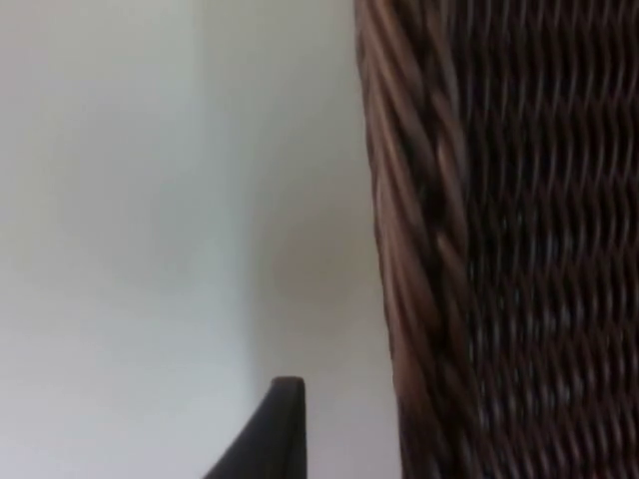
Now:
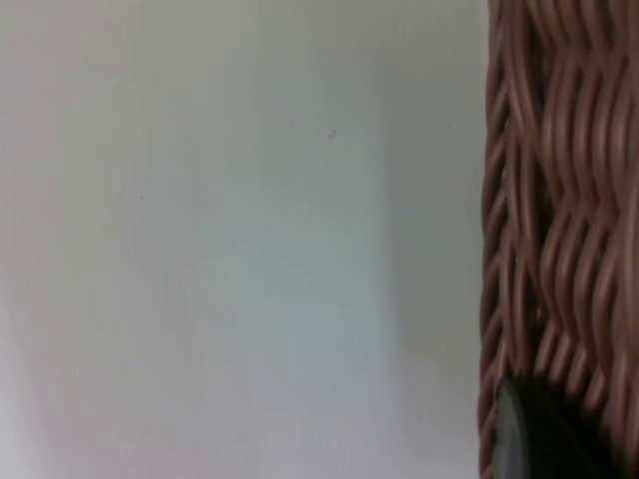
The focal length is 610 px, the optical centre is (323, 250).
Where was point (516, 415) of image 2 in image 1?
on the gripper
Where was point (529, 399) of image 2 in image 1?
on the gripper
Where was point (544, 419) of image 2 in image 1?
on the gripper
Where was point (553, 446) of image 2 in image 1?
on the gripper
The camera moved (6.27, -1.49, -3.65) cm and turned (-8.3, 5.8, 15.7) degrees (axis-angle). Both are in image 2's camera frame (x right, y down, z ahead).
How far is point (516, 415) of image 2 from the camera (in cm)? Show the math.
Same point in image 1: it moves with the camera, so can't triangulate
Estimated depth ≈ 12.0 cm
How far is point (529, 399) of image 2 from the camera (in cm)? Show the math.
Same point in image 1: it moves with the camera, so can't triangulate
Estimated depth ≈ 12.7 cm
